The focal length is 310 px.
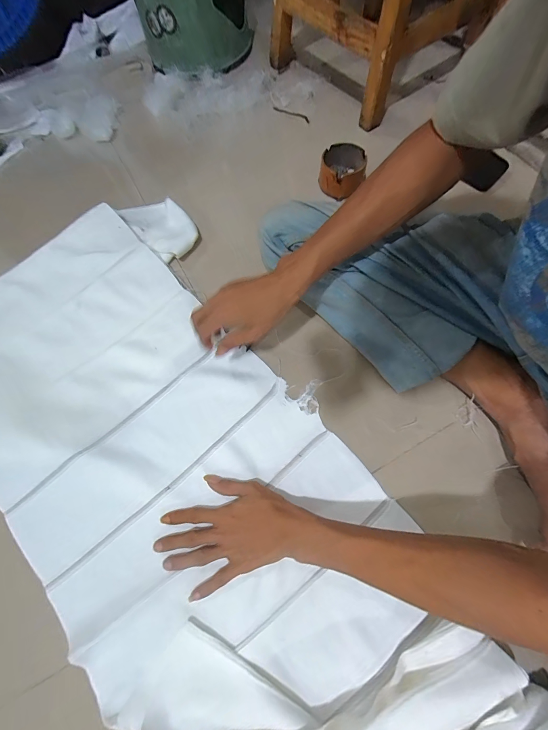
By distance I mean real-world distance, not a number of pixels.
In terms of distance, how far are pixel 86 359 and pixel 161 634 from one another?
0.377 meters

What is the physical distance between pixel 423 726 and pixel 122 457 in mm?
433

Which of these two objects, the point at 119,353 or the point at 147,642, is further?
the point at 119,353

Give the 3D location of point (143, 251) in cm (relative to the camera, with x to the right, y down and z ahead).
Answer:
(-22.3, -19.3, 52.9)

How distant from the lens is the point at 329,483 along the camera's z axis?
411 mm

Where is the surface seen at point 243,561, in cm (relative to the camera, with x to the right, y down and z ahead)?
(-3.5, 23.2, 36.6)

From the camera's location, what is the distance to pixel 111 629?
14.23 inches

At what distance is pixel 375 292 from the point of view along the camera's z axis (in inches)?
16.28

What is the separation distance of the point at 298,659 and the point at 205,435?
10.76 inches

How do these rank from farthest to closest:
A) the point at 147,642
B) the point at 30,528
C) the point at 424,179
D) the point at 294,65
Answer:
the point at 294,65 → the point at 30,528 → the point at 147,642 → the point at 424,179

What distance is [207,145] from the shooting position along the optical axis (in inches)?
26.47

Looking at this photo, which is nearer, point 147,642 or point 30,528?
point 147,642

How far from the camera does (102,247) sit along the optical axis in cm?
53.2

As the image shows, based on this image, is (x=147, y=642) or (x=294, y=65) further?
(x=294, y=65)

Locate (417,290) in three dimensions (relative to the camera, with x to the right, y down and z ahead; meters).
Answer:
(0.186, -0.097, 0.404)

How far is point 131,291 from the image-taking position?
51.2 centimetres

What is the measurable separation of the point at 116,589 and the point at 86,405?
23.7cm

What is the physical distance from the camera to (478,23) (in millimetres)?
621

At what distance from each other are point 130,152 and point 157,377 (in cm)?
62.8

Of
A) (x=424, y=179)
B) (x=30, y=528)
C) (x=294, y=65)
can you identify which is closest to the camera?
(x=424, y=179)

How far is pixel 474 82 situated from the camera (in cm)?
26.5

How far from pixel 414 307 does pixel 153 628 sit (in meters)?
0.508

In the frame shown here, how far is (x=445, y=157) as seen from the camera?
317mm
